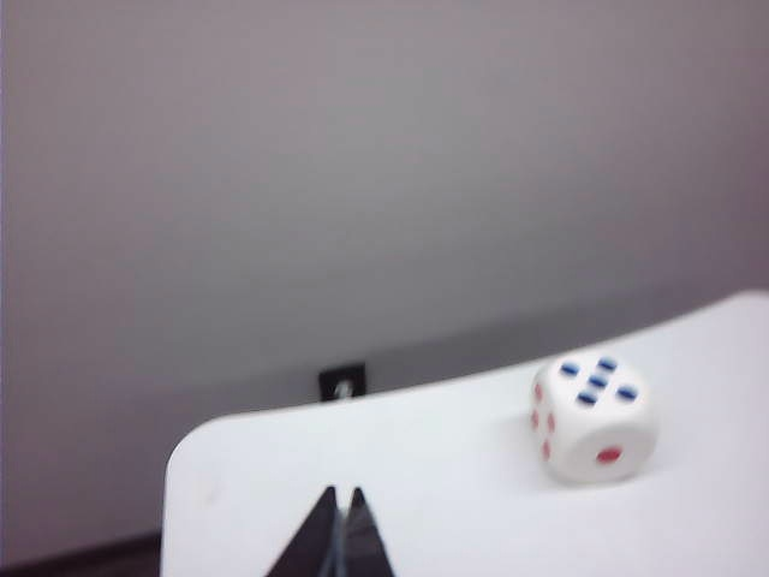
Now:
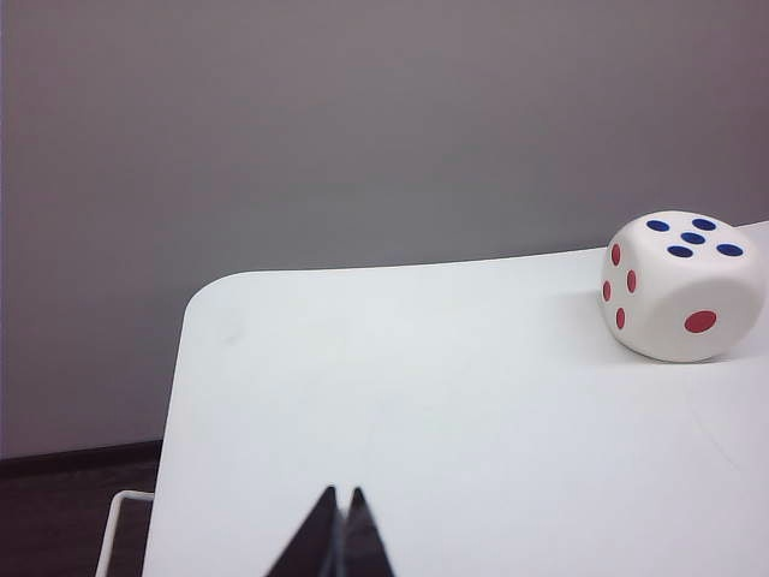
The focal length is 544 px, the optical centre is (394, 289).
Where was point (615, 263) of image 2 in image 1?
[539, 400]
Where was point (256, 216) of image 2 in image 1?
[223, 325]
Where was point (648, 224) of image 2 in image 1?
[562, 367]
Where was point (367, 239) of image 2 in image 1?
[329, 333]
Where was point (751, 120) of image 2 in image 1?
[663, 202]
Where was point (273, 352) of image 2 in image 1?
[251, 507]
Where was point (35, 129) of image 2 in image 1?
[6, 271]
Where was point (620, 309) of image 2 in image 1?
[545, 442]
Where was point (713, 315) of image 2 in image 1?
[618, 449]
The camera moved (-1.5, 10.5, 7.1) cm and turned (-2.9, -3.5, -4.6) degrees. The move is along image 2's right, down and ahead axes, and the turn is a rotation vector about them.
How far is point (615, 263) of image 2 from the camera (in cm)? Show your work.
Match in image 1: (539, 400)
Lens distortion: small
With the camera's turn undone = (539, 400) rotated by (2.9, 3.5, 4.6) degrees = (565, 386)
Parallax in y = 386 - 263 = 123 px
Pixels from centre = 386 - 289 = 97 px
Depth = (focal length * move down - pixels from centre * move ahead) / parallax = (544 * 10.5 - 97 * 7.1) / 123 = (5712 - 688.7) / 123 = 5023.3 / 123 = 40.8 cm
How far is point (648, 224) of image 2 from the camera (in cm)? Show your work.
Match in image 1: (562, 367)
Lens distortion: small
With the camera's turn undone = (562, 367) rotated by (2.9, 3.5, 4.6) degrees = (592, 355)
Parallax in y = 355 - 224 = 131 px
Pixels from centre = 355 - 289 = 66 px
Depth = (focal length * move down - pixels from centre * move ahead) / parallax = (544 * 10.5 - 66 * 7.1) / 131 = (5712 - 468.6) / 131 = 5243.4 / 131 = 40.0 cm
